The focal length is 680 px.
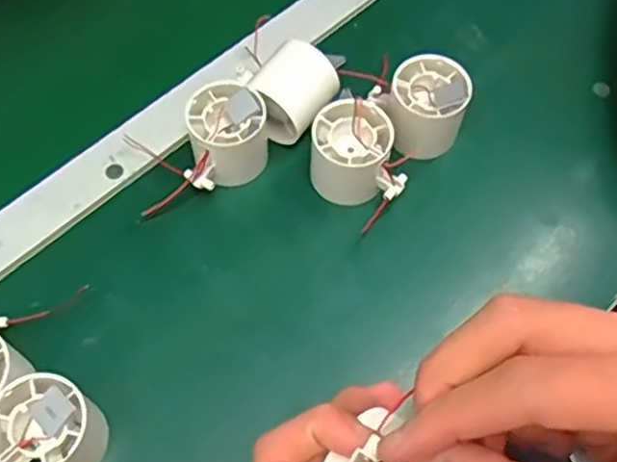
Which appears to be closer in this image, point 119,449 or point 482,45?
point 119,449

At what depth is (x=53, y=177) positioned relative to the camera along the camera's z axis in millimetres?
492

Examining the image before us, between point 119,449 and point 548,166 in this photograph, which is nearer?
point 119,449

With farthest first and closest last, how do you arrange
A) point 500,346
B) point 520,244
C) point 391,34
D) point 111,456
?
point 391,34, point 520,244, point 111,456, point 500,346

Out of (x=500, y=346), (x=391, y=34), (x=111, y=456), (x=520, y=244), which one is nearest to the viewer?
(x=500, y=346)

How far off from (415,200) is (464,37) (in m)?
0.17

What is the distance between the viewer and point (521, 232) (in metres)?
0.48

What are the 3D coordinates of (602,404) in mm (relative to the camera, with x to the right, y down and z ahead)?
(83, 49, 194)

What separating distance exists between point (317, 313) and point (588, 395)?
0.27m

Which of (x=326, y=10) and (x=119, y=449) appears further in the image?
(x=326, y=10)

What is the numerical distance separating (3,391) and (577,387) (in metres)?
0.30

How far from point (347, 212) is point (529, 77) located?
19.8 cm

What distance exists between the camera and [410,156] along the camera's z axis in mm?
504

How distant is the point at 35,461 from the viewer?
14.43 inches

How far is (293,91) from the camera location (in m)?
0.47

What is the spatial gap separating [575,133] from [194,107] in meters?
0.29

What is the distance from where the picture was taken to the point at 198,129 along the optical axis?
0.46 meters

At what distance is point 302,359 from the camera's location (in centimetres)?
43.8

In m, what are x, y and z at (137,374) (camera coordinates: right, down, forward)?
(-0.108, 0.091, 0.430)

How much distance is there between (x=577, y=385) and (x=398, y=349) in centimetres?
24.7

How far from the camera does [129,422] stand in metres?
0.42

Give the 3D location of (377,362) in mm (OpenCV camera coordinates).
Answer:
(45, 85, 440)

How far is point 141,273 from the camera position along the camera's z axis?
17.88 inches
